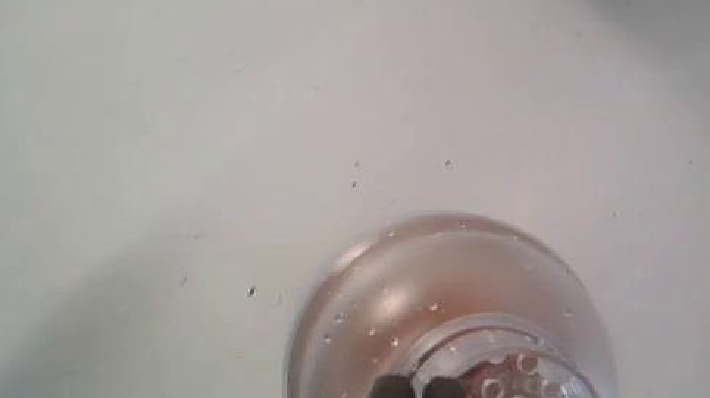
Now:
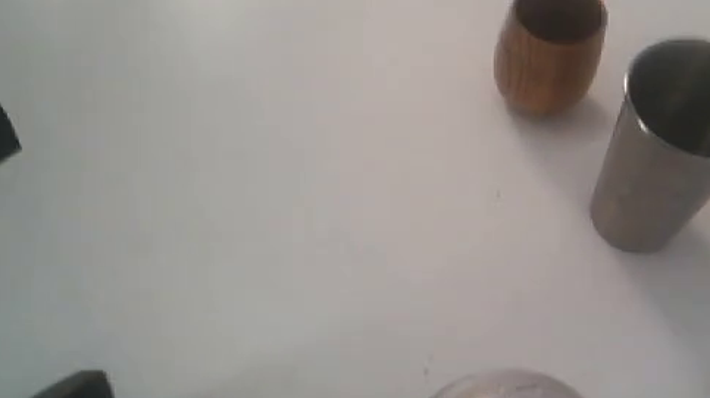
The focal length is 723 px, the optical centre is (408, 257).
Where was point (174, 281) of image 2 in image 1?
[22, 148]
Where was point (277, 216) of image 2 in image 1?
[122, 29]
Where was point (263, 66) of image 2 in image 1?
out of view
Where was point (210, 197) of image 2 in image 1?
[33, 26]
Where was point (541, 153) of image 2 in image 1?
out of view
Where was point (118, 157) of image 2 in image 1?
out of view
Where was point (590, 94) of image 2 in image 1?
out of view
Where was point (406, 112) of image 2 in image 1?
out of view
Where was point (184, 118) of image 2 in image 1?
out of view
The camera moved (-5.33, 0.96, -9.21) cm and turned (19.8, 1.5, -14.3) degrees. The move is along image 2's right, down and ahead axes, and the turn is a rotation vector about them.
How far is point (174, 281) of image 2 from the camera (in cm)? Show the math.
In image 1: (22, 148)
Lens distortion: small
Without the rotation = (22, 148) rotated by (-19.8, -1.5, 14.3) degrees = (11, 303)
Parallax in x = 11 − 174 = -163 px
Pixels from centre = 11 − 408 = -397 px
Depth = (focal length × move right − pixels from centre × move ahead) ÷ parallax = (723 × (-5.33) − (-397) × (-9.21)) ÷ (-163) = (-3853.59 − 3656.37) ÷ (-163) = -7509.96 ÷ (-163) = 46.1 cm
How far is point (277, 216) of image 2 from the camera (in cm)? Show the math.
In image 1: (122, 29)
Lens distortion: small
Without the rotation = (122, 29) rotated by (-19.8, -1.5, 14.3) degrees = (150, 221)
Parallax in x = 150 − 277 = -127 px
Pixels from centre = 150 − 408 = -258 px
Depth = (focal length × move right − pixels from centre × move ahead) ÷ parallax = (723 × (-5.33) − (-258) × (-9.21)) ÷ (-127) = (-3853.59 − 2376.18) ÷ (-127) = -6229.77 ÷ (-127) = 49.1 cm
